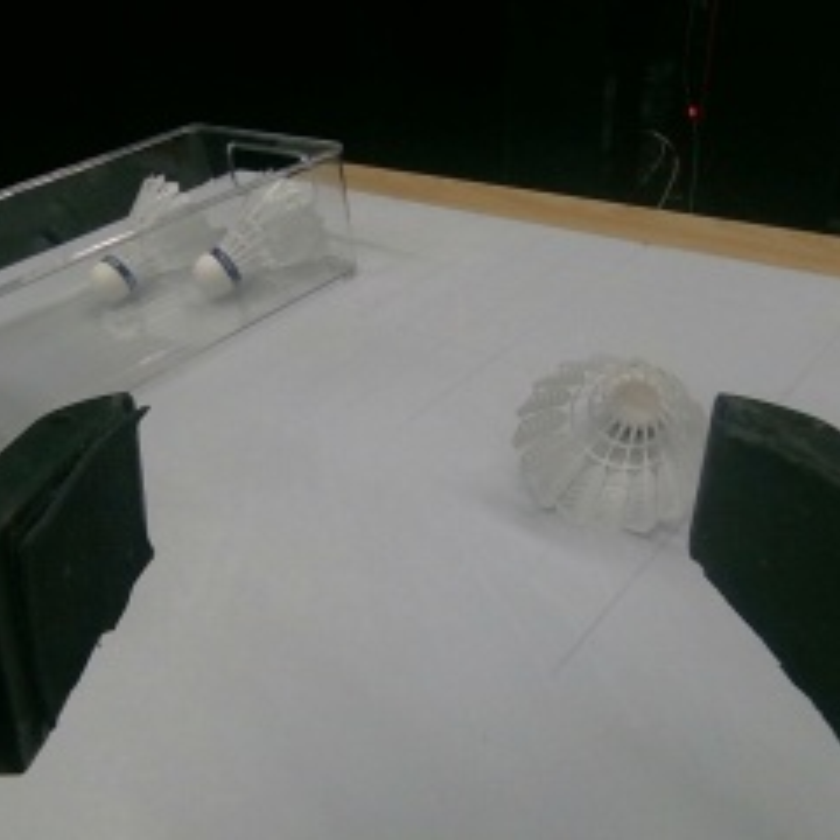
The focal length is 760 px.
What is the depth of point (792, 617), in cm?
8.1
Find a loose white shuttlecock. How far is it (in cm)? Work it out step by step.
Position in the image: (607, 442)
Edges: (590, 528), (624, 360)
Size in the image = √((624 - 590)² + (528 - 360)²) = 171 px
Actual size ≈ 6.0 cm
Depth = focal length · actual size / size in the image = 760 · 6.0 / 171 = 26.7 cm
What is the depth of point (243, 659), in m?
0.238
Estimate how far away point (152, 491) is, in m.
0.314
